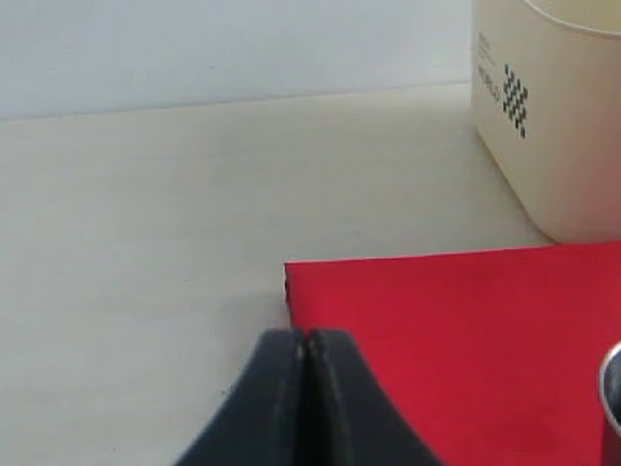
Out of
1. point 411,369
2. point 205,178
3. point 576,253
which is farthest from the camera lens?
point 205,178

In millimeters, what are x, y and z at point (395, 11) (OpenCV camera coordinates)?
(74, -191, 649)

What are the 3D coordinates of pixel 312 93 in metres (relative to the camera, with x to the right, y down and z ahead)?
(0.001, -0.126, 0.682)

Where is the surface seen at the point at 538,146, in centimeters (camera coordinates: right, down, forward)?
(14.3, -5.4, 47.7)

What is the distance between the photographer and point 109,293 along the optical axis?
1.495 ft

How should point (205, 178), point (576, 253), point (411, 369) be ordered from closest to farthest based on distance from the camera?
point (411, 369) → point (576, 253) → point (205, 178)

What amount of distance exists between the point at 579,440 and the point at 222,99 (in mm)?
437

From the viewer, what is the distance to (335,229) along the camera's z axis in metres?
0.50

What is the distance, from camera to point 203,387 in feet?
1.28

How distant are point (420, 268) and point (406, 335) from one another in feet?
0.19

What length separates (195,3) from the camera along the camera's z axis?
62.2cm

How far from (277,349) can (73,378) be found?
0.32m

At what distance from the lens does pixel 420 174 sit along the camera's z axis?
557 millimetres

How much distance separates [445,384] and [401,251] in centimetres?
12.3

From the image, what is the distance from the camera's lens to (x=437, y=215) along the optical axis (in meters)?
0.51

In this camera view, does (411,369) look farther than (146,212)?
No

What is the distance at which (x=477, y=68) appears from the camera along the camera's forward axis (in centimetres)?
57.6

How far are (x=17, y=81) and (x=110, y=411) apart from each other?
0.37m

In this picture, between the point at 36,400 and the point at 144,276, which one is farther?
the point at 144,276

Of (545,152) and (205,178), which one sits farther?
(205,178)

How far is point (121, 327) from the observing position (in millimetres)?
429

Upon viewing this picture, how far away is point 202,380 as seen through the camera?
394mm

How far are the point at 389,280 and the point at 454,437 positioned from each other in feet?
0.36
